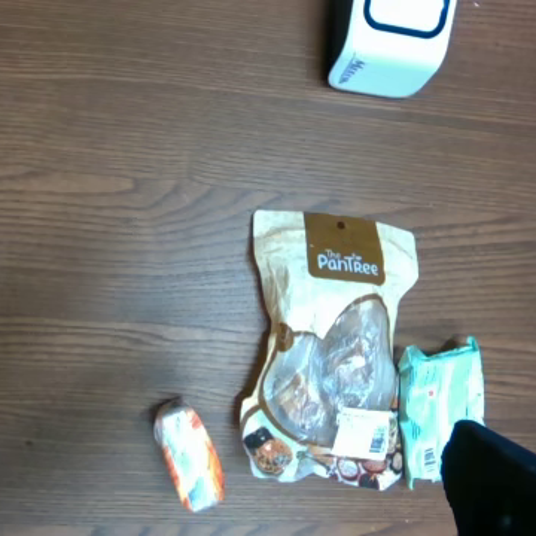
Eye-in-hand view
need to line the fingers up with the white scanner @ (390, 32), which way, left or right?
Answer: I'm going with right.
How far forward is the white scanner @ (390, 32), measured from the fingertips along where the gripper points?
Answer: Estimated 0.370 m.
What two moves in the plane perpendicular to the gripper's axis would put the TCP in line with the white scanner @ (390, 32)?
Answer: It's 0.147 m to the right and 0.074 m up in the gripper's frame.
